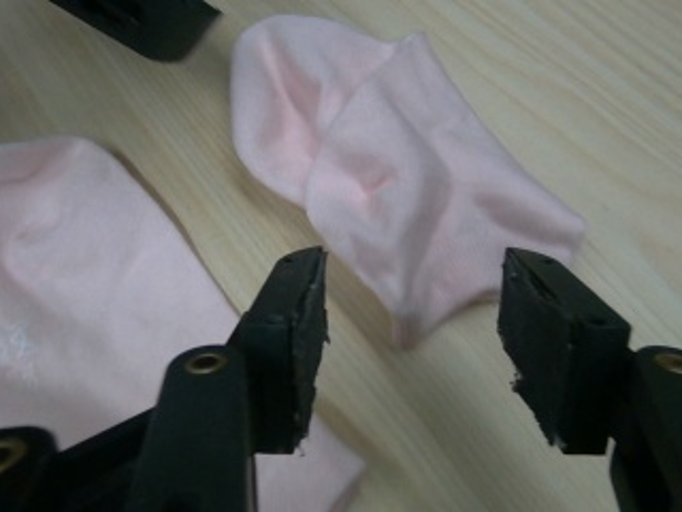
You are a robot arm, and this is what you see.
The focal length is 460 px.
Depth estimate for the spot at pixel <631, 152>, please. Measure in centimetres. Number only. 16.1
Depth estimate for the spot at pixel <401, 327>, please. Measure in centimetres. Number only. 13.6
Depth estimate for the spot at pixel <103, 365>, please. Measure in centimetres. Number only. 15.4
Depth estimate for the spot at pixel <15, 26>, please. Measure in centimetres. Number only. 20.7
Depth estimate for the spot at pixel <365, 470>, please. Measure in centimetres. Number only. 13.8
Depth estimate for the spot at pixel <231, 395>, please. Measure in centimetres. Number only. 6.3
